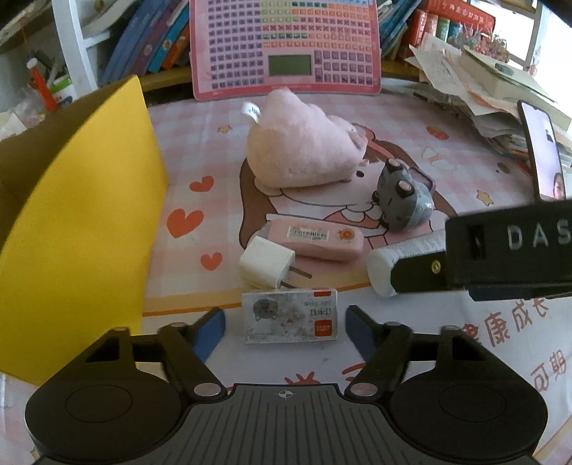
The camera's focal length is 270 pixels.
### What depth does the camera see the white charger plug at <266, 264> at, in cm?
Roughly 16 cm.

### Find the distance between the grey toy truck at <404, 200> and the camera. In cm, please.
18 cm, roughly.

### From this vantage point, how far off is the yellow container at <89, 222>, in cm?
Close to 11 cm.

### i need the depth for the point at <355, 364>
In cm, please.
Estimated at 15 cm.

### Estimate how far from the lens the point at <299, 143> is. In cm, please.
That's 19 cm.

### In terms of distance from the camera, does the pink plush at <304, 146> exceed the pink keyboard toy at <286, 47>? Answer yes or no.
no

